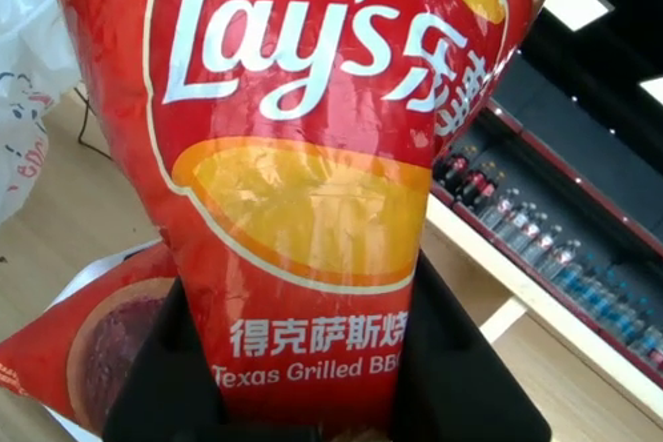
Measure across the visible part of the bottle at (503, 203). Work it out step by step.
Actual span ≈ 24.8 cm
Edge pixels: (483, 223), (517, 190)
Span in pixels = sqrt((517 - 483)^2 + (223 - 190)^2) = 47 px
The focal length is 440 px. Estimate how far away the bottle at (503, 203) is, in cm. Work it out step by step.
Distance from the camera = focal length * actual span / span in pixels = 440 * 24.8 / 47 = 232.2 cm
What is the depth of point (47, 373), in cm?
9.8
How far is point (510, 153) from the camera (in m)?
2.25
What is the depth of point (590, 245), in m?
2.19
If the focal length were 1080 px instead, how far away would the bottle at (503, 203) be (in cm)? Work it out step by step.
Distance from the camera = focal length * actual span / span in pixels = 1080 * 24.8 / 47 = 569.9 cm
